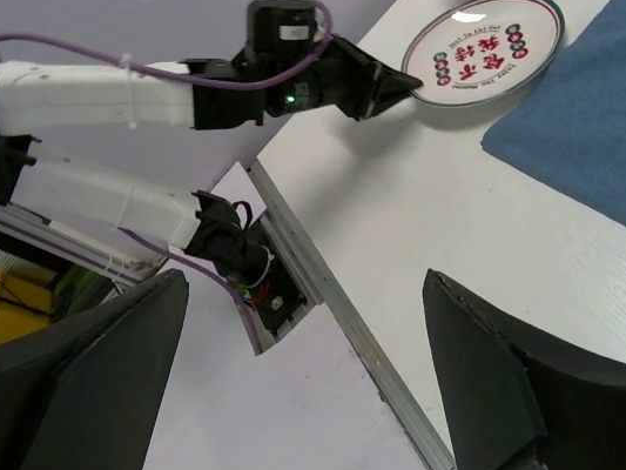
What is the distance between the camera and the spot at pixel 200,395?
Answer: 660 mm
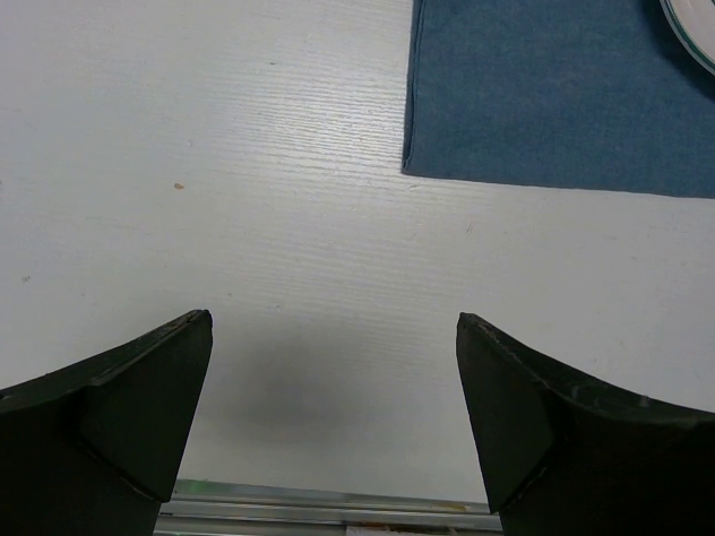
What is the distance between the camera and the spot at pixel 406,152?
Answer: 299 mm
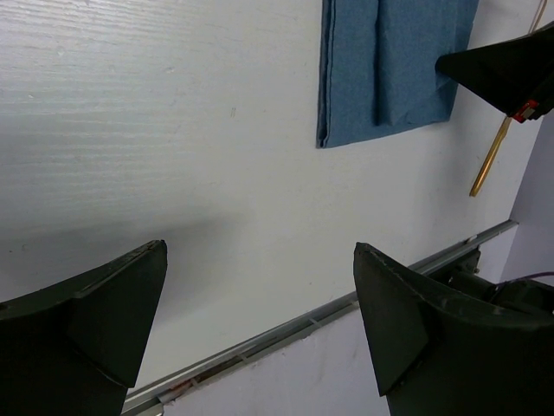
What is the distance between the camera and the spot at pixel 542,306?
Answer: 441 mm
